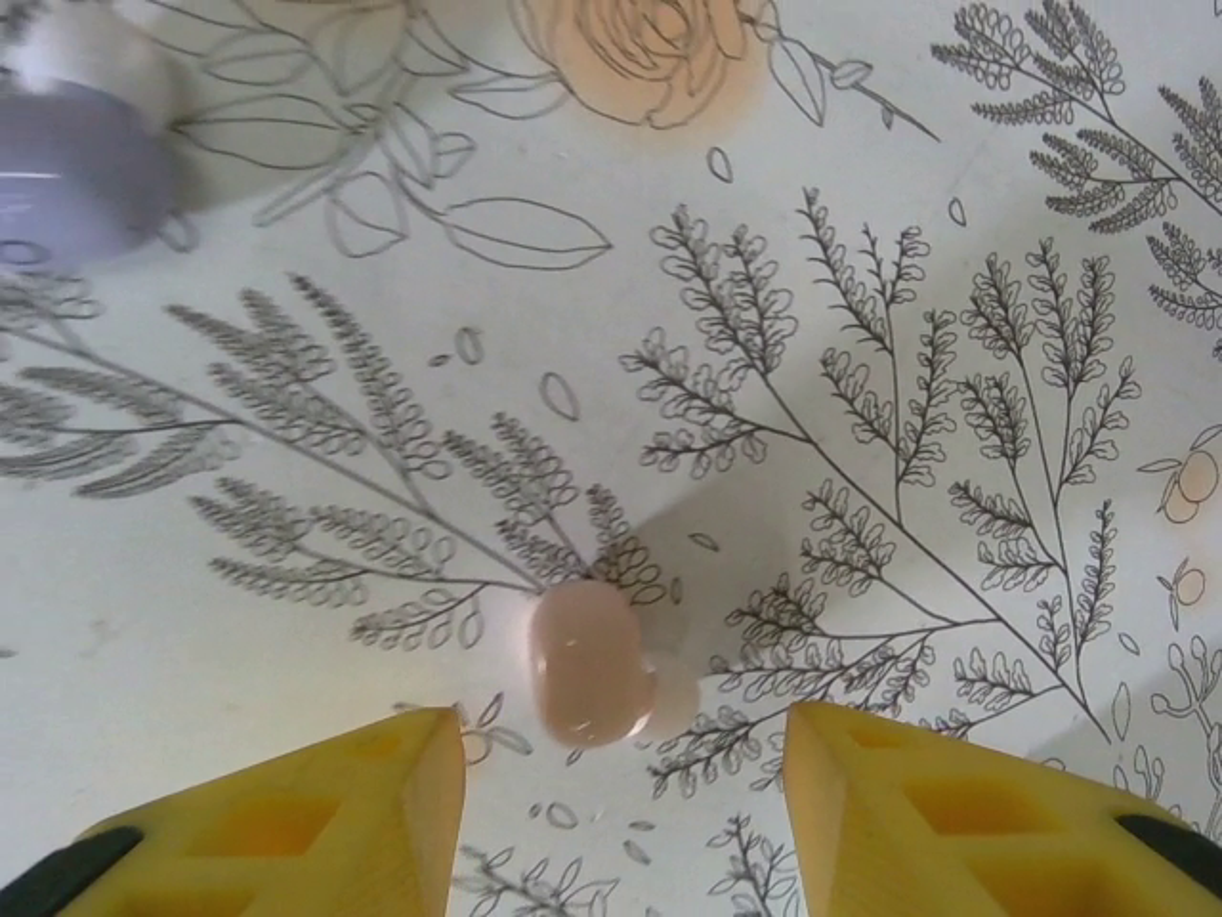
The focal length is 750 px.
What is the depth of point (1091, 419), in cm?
12.1
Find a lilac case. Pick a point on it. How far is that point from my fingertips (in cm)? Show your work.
Where the fingertips would meet: at (626, 742), depth ≈ 9.3 cm
Lilac case: at (86, 180), depth ≈ 6.9 cm
Ahead = object depth − fingertip depth = 6.9 − 9.3 = -2.4 cm
Right of the fingertips ≈ -5.1 cm
Down from the fingertips ≈ -6.1 cm
Straight-line distance = √(ahead² + right² + down²) = √((-2.4)² + (-5.1)² + (-6.1)²) = 8.3 cm
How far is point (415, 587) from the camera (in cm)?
9.6
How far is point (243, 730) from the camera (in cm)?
9.4
